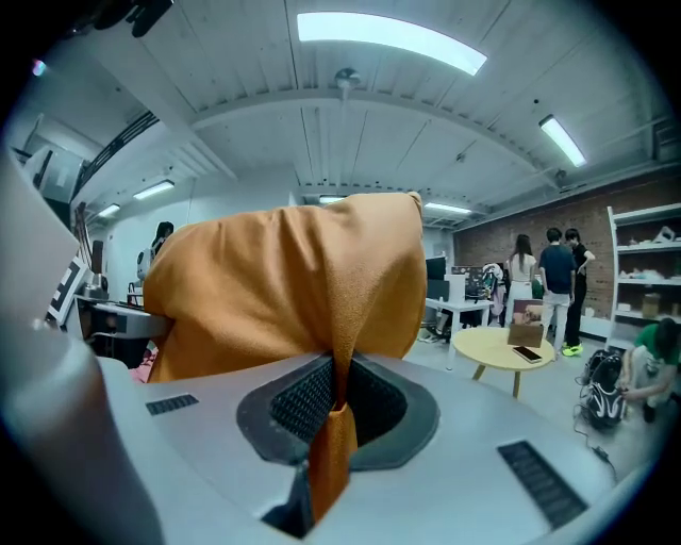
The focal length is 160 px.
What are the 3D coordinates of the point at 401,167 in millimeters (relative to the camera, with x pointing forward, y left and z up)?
(2324, -1003, 1756)

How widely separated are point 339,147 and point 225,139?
1575 mm

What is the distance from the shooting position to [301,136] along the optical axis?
1.689 meters

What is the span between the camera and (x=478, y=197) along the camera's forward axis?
2.905 m

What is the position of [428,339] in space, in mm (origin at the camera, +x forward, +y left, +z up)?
(2230, -1347, -1032)

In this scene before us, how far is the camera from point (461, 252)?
425.8cm

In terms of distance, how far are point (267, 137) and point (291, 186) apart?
2.674 feet

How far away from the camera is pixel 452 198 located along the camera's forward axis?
125.04 inches

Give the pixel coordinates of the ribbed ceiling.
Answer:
(351, 105)

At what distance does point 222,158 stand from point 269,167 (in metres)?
0.762

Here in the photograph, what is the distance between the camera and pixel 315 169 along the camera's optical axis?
2461mm

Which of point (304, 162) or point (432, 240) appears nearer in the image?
point (304, 162)

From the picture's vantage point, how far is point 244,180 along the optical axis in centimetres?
220.9

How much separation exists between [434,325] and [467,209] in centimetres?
291.1

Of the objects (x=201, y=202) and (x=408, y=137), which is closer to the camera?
(x=408, y=137)

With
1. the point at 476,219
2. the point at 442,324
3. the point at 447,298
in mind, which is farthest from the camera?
the point at 476,219

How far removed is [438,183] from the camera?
265.5 cm

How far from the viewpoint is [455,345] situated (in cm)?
70.6
